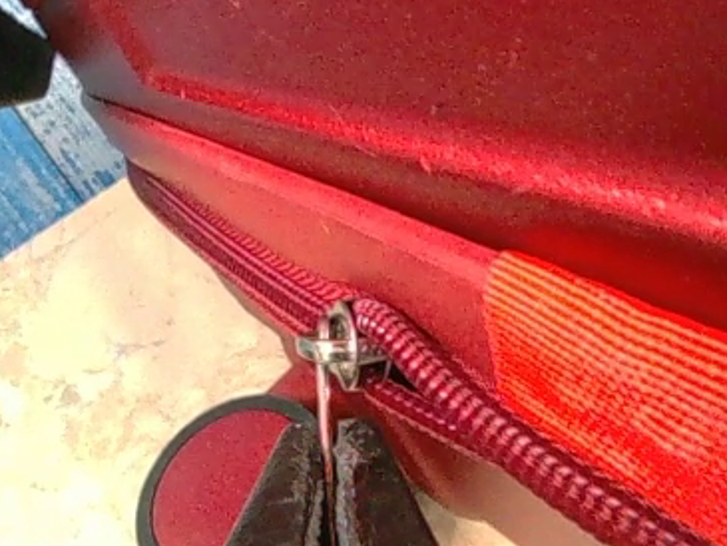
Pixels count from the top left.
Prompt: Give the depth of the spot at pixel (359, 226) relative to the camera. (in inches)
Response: 3.9 in

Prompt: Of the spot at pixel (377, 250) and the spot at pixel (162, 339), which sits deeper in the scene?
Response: the spot at pixel (162, 339)

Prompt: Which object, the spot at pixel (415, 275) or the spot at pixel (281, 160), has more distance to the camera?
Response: the spot at pixel (281, 160)

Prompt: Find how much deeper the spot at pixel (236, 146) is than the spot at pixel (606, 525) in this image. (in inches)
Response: 1.9 in

